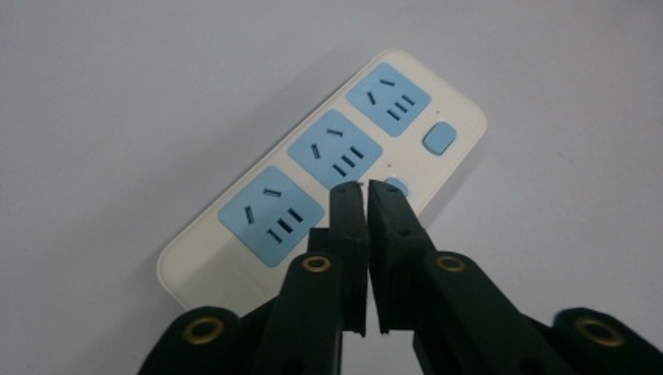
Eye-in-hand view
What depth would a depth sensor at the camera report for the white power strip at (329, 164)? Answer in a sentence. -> The estimated depth of the white power strip at (329, 164) from the camera is 160 millimeters.
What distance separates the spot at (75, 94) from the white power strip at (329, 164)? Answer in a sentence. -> In the real scene, the spot at (75, 94) and the white power strip at (329, 164) are separated by 152 millimeters, point to point.
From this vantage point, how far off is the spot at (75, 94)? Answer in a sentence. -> The picture puts the spot at (75, 94) at a depth of 190 millimeters.
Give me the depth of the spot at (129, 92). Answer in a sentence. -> From the viewpoint of this photo, the spot at (129, 92) is 194 millimeters away.
